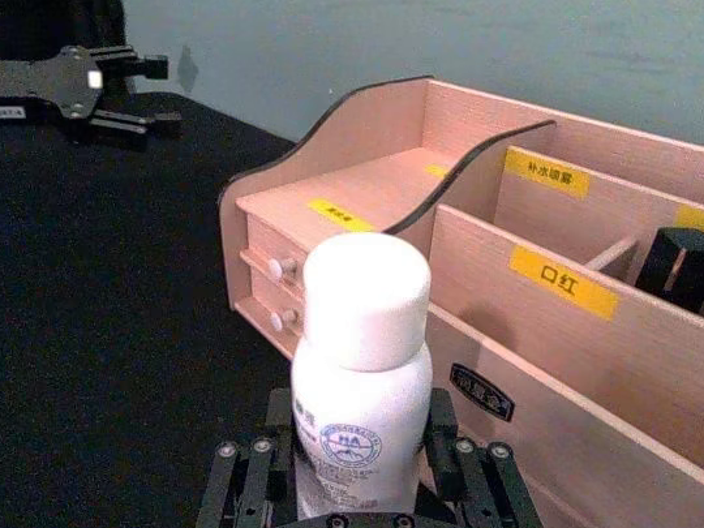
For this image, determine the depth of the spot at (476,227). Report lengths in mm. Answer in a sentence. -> The distance from the camera to the spot at (476,227) is 256 millimeters.
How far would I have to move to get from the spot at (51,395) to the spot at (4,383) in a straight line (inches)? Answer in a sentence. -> The actual distance between the spot at (51,395) and the spot at (4,383) is close to 1.2 inches.
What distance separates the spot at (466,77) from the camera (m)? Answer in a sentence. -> The distance between the lens and the spot at (466,77) is 0.457 meters.
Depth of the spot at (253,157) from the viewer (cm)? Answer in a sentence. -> From the lens, the spot at (253,157) is about 60.9 centimeters away.
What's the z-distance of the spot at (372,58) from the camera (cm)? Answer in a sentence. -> Measured from the camera, the spot at (372,58) is 52.6 centimeters away.
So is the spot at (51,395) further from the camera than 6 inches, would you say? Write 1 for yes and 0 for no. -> 1
